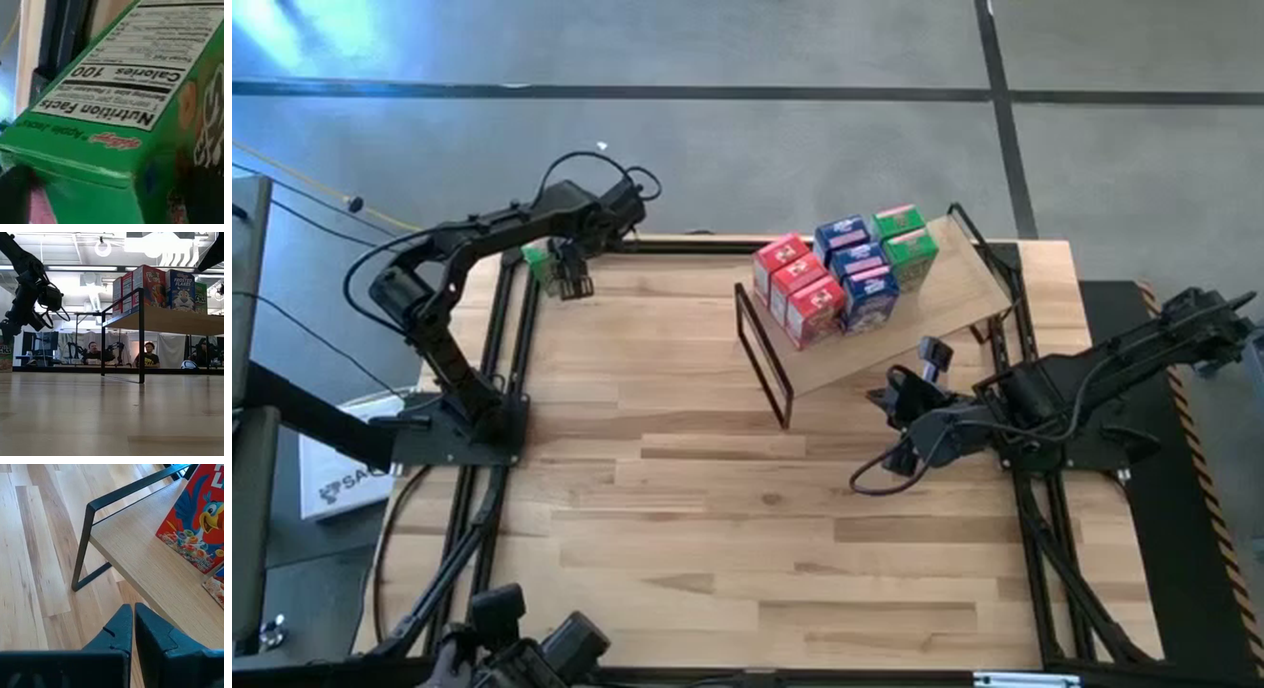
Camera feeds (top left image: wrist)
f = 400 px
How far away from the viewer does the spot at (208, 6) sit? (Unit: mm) Approximately 130 mm.
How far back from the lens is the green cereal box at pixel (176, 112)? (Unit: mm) Approximately 96 mm.
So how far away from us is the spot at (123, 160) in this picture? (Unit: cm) Approximately 8.3 cm.
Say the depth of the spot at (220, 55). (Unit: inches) Approximately 4.7 in.
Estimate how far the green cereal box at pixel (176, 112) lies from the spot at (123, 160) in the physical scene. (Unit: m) Approximately 0.020 m.
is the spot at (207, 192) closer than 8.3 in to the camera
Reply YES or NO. YES.
